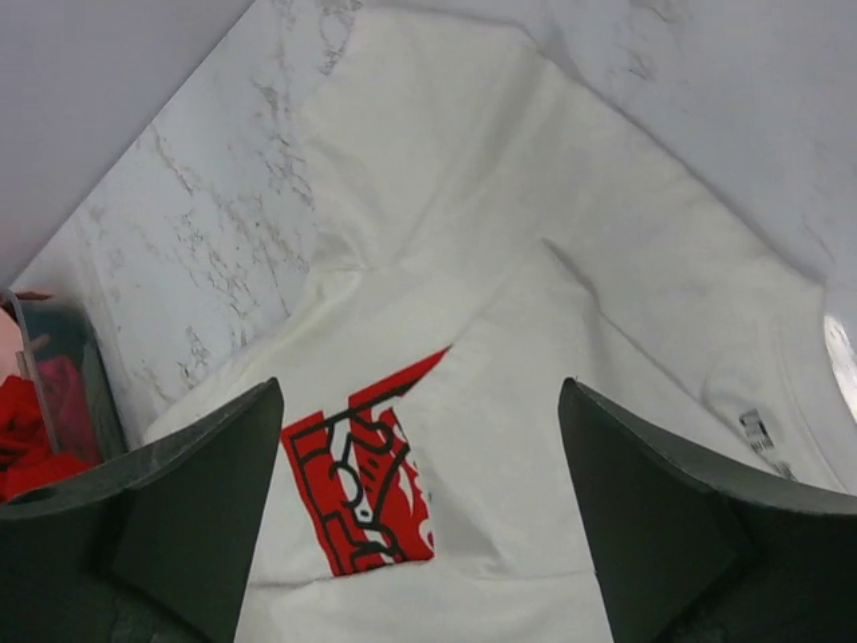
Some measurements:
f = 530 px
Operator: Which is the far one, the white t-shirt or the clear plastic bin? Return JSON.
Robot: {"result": "clear plastic bin"}
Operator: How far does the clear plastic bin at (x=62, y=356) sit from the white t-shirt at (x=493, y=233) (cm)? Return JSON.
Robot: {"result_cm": 57.4}
